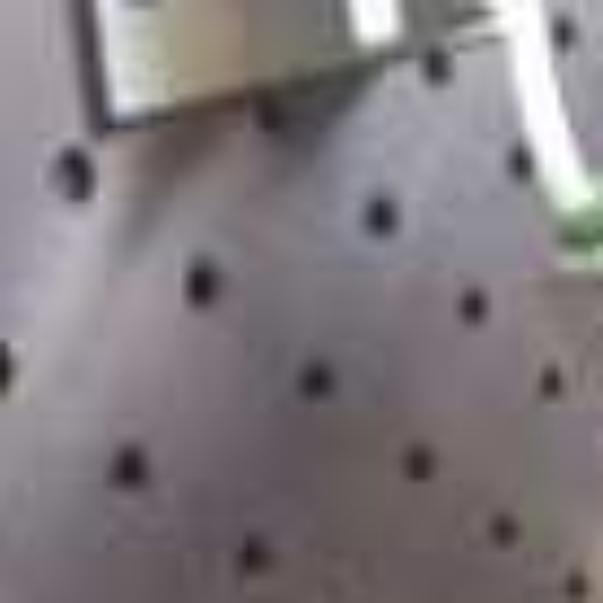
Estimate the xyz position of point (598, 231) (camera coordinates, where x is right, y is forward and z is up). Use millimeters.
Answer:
(44, 132, 8)

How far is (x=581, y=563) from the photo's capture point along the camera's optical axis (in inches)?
7.43

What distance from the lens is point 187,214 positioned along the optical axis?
14.2 centimetres

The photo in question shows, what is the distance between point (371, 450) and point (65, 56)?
0.07 metres

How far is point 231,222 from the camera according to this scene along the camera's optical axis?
0.15 m

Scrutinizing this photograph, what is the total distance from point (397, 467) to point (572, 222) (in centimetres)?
5.0

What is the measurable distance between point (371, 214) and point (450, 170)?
0.02m

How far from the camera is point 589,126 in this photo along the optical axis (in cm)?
18.6

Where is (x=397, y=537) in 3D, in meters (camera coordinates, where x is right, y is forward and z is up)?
(0.017, 0.164, -0.032)

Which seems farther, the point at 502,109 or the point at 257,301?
the point at 502,109

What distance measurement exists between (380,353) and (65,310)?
5.6cm

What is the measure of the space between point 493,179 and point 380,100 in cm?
2.8

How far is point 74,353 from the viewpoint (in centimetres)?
13.4

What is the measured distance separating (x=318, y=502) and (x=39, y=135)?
0.214 feet

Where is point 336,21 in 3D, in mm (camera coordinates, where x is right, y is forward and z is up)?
(5, 126, 29)

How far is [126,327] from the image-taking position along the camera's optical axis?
13.8 cm

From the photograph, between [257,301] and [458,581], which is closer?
[257,301]

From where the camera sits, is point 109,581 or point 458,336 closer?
point 109,581

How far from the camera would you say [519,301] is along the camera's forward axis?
0.18 meters

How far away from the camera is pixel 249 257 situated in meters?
0.15

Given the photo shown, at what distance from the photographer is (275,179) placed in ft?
0.49
